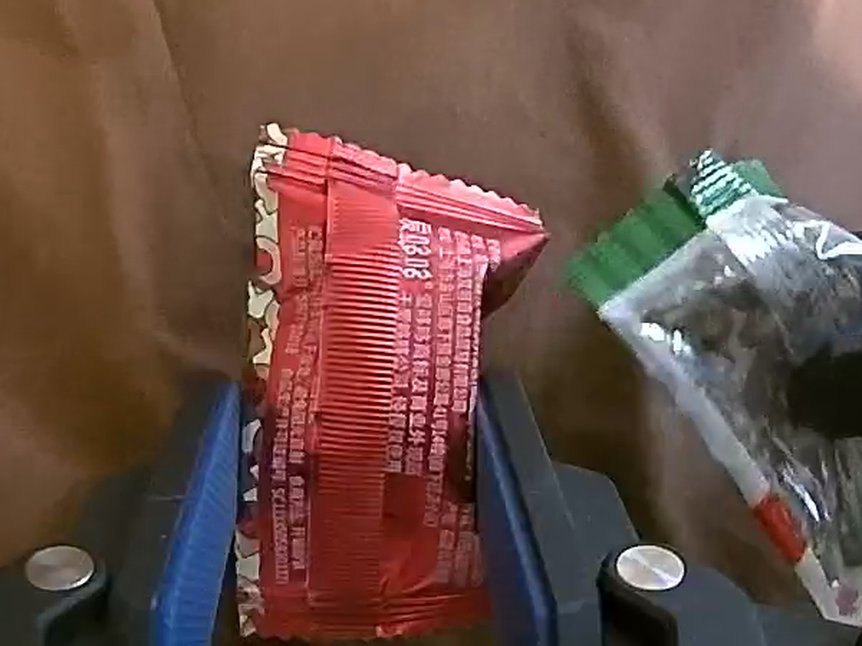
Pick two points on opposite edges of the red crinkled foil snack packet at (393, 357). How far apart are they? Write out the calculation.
True span ≈ 6.6 cm
Opposite edges: (383, 639), (401, 162)
Span in pixels = √((401 − 383)² + (639 − 162)²) = 477 px
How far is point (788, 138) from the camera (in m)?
0.21
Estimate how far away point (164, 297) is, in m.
0.14
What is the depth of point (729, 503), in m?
0.17
